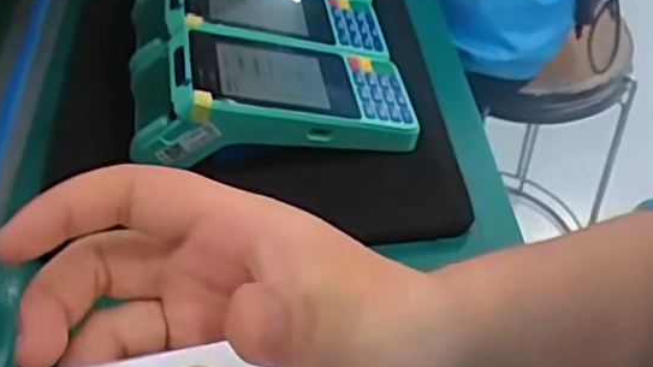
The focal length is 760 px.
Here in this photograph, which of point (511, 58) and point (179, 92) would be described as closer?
point (179, 92)

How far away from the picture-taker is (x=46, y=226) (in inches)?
7.89

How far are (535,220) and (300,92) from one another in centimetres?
131.1

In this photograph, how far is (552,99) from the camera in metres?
1.053

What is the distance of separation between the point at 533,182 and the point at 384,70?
115.0cm

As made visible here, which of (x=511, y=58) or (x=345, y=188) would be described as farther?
(x=511, y=58)

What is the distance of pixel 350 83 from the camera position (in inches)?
19.10

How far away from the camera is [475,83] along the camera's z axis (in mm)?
980

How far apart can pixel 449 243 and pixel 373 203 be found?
49 mm

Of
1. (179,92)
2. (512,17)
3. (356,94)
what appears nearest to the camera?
(179,92)

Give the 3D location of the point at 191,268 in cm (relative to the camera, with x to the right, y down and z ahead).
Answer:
(-4.1, 2.6, 22.7)

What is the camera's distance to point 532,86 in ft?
3.343

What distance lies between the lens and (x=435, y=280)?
0.252 m

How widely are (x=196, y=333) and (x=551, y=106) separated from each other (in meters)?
0.916

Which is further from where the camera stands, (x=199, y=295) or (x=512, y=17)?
(x=512, y=17)

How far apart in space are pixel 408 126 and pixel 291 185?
8.1 centimetres

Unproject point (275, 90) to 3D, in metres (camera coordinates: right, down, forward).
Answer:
(-0.031, -0.057, 0.467)

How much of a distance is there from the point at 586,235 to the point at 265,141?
0.201 m

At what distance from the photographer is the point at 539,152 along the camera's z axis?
1443mm

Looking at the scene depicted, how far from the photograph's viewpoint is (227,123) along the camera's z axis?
0.434 meters

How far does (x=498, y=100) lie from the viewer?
103.0cm

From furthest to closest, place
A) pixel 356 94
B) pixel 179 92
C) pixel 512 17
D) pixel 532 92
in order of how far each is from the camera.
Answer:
pixel 532 92 → pixel 512 17 → pixel 356 94 → pixel 179 92

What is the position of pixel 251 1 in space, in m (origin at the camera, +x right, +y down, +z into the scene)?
(-0.051, -0.123, 0.515)
